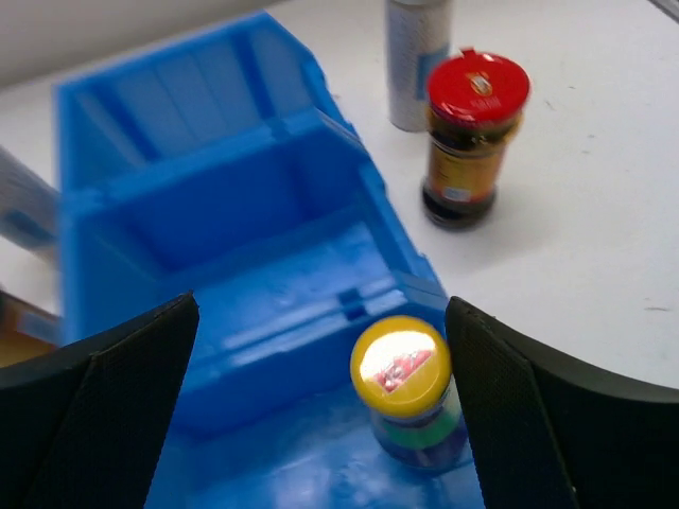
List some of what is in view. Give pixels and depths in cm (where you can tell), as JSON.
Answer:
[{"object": "red-capped bottle", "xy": [472, 143], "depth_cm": 28.0}, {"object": "yellow-capped bottle", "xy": [405, 396]}, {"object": "blue bin", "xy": [213, 203], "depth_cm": 33.2}]

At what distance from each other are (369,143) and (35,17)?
47.0cm

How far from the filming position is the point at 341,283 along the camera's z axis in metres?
0.363

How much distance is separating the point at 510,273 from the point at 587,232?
0.258 feet

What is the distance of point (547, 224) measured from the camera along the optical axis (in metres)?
0.365

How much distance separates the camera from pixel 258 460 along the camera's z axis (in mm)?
302

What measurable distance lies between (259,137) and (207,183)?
5.3cm

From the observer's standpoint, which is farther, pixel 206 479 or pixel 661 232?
pixel 661 232

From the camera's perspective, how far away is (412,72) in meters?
0.374

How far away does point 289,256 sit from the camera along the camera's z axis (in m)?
0.383

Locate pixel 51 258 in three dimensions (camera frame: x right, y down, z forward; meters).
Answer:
(-0.277, -0.002, 0.394)

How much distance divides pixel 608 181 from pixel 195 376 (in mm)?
383

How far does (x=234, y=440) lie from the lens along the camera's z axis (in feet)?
1.016

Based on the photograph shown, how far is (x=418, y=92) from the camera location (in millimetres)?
392

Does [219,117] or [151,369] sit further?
[219,117]

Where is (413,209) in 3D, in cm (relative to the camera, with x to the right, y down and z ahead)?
(6.9, -4.8, 39.1)

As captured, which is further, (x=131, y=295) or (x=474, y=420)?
(x=131, y=295)

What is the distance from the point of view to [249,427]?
12.32 inches
